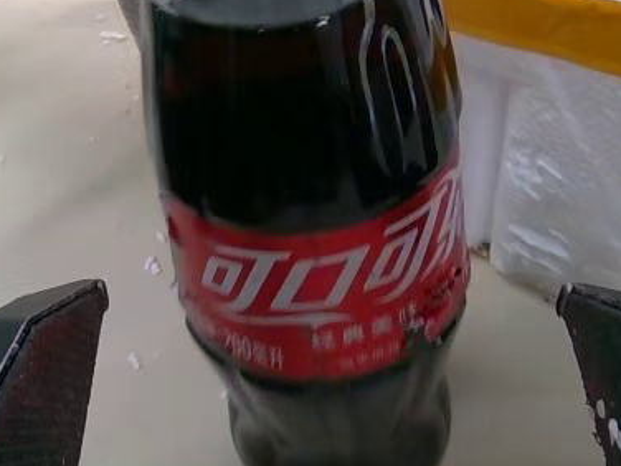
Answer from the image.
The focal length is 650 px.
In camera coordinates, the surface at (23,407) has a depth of 0.07 m.
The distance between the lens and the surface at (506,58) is 0.15 m.
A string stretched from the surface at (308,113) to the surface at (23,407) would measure 0.05 m.
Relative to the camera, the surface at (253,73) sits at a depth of 0.09 m.
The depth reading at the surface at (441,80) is 0.10 m.
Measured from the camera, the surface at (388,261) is 0.10 m away.
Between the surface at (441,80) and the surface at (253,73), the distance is 0.03 m.
